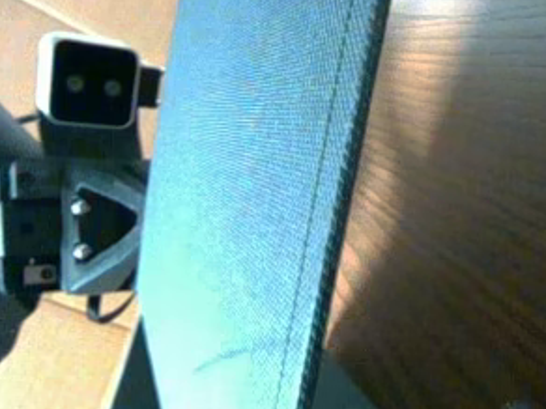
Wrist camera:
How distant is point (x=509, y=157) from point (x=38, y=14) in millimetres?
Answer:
854
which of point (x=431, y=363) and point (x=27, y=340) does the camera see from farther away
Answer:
point (x=27, y=340)
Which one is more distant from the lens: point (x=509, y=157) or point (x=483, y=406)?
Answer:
point (x=509, y=157)
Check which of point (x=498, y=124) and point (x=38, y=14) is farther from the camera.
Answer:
point (x=38, y=14)
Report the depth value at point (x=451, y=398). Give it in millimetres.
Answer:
182
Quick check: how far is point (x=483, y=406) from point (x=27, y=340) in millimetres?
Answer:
949
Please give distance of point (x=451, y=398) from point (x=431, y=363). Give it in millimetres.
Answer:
19
